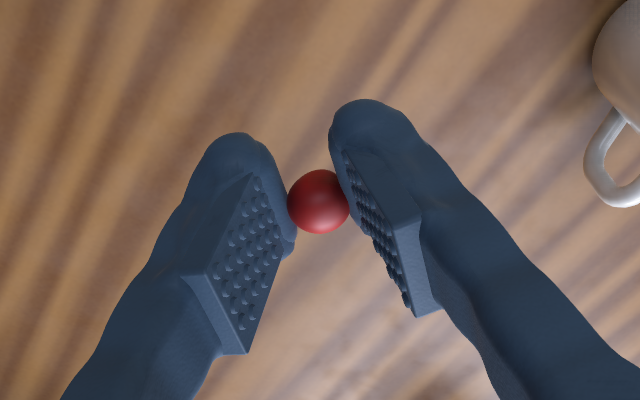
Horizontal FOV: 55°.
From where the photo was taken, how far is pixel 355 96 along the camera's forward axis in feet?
1.14

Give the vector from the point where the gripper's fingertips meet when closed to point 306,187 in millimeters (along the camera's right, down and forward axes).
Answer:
(-1, 3, -8)

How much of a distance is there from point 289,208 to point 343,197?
1.2cm

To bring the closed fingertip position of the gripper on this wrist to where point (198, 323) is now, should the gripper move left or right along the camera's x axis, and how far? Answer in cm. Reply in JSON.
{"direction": "left", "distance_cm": 1.9}

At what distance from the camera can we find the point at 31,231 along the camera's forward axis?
1.298 ft

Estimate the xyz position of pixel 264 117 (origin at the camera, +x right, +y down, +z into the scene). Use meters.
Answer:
(-0.032, -0.048, 0.354)

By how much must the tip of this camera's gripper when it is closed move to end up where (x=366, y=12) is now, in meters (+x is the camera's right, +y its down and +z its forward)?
(0.026, -0.092, 0.185)

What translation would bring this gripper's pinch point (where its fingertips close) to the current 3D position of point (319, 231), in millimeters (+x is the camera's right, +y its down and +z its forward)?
(2, 13, -4)

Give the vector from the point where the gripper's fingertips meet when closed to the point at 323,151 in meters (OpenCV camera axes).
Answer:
(0.004, -0.023, 0.233)

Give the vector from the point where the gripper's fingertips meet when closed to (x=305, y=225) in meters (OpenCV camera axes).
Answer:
(-0.001, 0.011, -0.006)

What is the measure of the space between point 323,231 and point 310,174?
0.01m

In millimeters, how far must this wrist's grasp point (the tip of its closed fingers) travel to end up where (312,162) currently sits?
238

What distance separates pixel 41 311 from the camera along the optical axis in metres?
0.44

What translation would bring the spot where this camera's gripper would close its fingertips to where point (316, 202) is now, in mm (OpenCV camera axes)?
(1, 6, -9)

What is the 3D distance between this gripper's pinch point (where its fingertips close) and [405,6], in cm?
21.3

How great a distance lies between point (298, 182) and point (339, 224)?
0.50 inches

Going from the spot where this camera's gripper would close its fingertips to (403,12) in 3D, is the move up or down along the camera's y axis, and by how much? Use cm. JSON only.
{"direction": "up", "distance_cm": 9.3}

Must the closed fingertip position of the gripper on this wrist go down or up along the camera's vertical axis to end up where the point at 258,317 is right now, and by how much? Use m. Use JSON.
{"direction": "down", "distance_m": 0.028}

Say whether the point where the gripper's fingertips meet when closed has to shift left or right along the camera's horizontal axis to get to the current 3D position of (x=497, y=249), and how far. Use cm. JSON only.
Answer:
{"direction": "right", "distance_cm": 2.7}

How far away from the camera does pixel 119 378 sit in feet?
0.29
